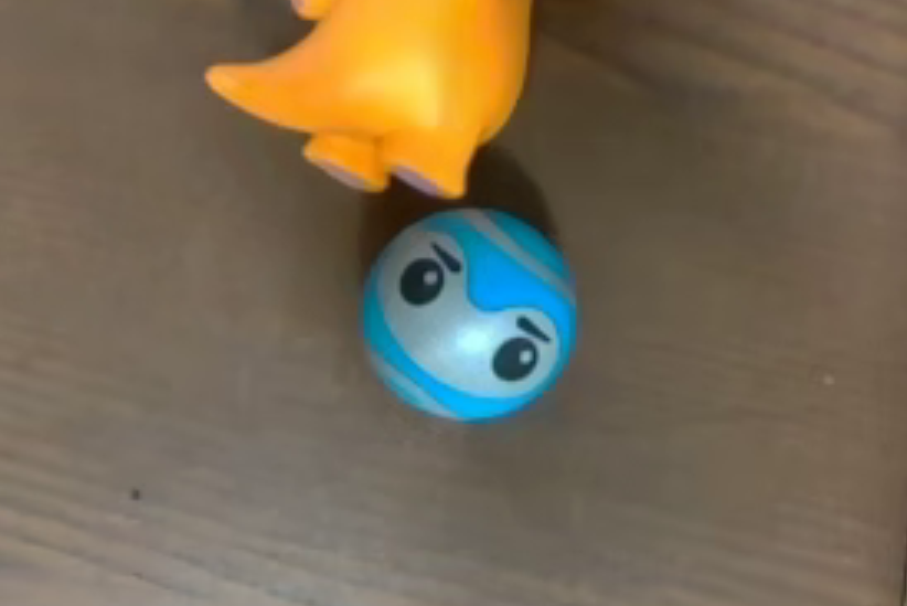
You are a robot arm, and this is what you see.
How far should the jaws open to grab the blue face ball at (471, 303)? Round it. Around 6 cm
